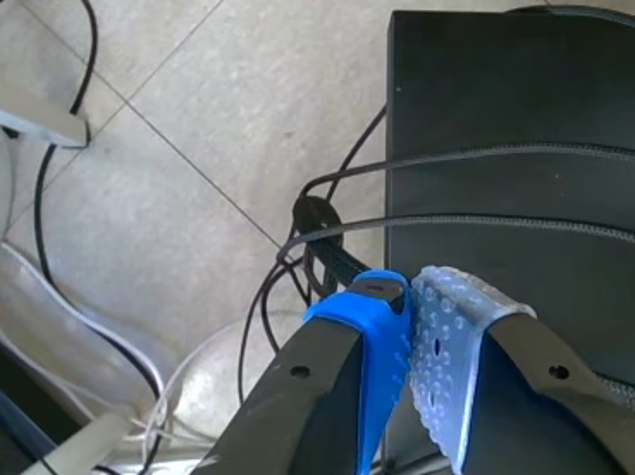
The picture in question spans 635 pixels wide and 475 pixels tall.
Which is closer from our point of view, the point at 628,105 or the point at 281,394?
the point at 281,394

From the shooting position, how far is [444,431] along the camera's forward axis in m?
0.112

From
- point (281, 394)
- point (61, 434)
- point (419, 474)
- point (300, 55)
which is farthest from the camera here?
point (300, 55)

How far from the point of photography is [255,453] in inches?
2.87

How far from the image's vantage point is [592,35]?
0.341m

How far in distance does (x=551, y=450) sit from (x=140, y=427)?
0.813 m

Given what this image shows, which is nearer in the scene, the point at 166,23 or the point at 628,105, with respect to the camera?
the point at 628,105

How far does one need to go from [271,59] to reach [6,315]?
451mm

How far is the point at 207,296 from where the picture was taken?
83.9 cm

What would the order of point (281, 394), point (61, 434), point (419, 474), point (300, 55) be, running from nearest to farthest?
point (281, 394), point (419, 474), point (61, 434), point (300, 55)

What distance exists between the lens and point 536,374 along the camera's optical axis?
0.282 feet

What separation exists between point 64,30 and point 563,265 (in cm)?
70.5

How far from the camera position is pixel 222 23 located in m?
0.830

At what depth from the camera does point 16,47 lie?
2.756 ft

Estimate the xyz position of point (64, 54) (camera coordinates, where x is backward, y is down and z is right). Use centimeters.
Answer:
(-83.8, -21.9, -30.2)

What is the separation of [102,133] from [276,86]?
0.713ft

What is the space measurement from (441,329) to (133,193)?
30.32 inches

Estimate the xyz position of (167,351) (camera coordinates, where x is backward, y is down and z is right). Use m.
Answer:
(-0.841, 0.142, -0.184)

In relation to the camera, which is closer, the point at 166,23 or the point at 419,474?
the point at 419,474

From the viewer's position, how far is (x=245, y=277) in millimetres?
837

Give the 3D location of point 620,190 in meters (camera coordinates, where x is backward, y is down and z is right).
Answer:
(-0.341, -0.024, 0.156)

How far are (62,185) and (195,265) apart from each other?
18.8 centimetres

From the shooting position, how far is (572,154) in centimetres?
33.8
